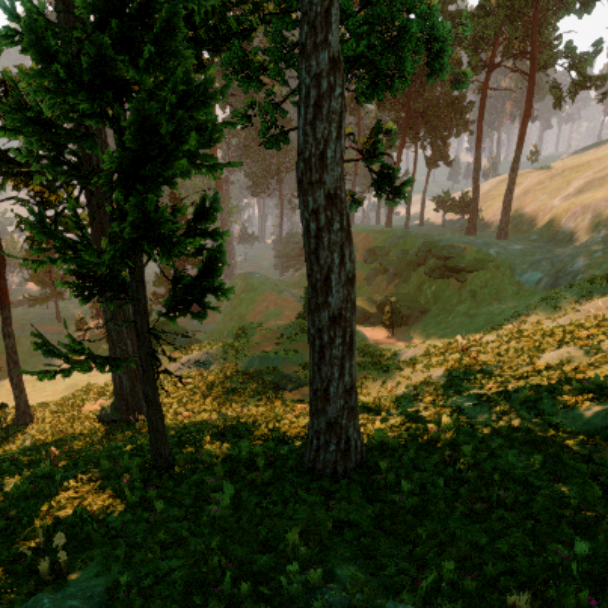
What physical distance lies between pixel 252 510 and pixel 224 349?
2398 centimetres

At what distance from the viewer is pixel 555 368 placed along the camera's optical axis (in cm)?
1447

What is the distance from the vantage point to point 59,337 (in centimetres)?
6136

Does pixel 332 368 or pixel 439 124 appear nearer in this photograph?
pixel 332 368

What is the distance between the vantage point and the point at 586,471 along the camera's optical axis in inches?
339

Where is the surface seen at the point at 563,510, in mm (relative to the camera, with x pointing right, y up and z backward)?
(3996, -3235, -7505)

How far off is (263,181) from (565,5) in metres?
41.5

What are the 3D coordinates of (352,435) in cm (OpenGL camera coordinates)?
(95, -267, -956)

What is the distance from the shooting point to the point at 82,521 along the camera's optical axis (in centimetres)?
900

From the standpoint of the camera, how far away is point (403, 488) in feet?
27.1

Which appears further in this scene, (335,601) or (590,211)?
(590,211)

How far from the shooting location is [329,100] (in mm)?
8439

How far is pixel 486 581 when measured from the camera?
231 inches

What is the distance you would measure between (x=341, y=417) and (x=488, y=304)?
1483 inches

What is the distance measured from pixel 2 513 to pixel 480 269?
43654 millimetres

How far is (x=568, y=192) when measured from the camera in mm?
57018

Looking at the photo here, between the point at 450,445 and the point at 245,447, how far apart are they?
4.65 metres

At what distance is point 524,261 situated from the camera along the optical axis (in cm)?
4608

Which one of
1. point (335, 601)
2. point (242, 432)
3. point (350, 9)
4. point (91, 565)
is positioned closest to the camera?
point (335, 601)

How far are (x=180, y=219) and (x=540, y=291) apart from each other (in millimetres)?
40852

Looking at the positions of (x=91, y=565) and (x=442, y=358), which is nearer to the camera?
(x=91, y=565)

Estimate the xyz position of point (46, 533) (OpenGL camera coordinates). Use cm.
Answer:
(-487, -434, -838)

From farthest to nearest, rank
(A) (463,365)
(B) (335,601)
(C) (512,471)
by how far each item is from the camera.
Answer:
1. (A) (463,365)
2. (C) (512,471)
3. (B) (335,601)
